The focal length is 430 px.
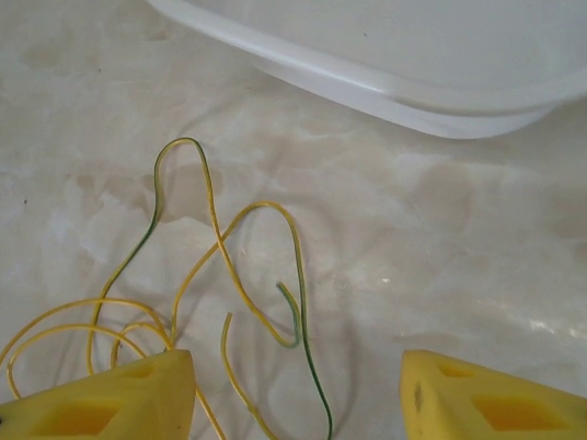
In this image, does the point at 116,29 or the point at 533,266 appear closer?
the point at 533,266

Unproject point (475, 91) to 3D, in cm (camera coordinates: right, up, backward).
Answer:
(4.0, 2.8, -9.2)

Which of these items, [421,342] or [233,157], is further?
[233,157]

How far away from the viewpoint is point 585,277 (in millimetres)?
139

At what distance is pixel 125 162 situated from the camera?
19.6cm

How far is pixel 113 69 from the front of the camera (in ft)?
0.667

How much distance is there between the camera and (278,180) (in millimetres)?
173

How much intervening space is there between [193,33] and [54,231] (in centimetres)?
11.3

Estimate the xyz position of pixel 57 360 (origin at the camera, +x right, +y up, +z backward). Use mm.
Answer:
(-106, -63, -194)

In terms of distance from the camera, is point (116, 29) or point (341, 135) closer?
point (341, 135)

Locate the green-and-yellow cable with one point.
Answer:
(297,270)

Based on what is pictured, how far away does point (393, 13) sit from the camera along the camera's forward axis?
164mm

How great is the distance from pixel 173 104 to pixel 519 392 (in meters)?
0.171

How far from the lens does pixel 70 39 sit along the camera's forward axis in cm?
21.3

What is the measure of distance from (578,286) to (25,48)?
271mm

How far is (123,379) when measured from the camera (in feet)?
0.250

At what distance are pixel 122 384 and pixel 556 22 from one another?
17.1cm

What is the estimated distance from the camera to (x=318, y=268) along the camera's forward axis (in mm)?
165
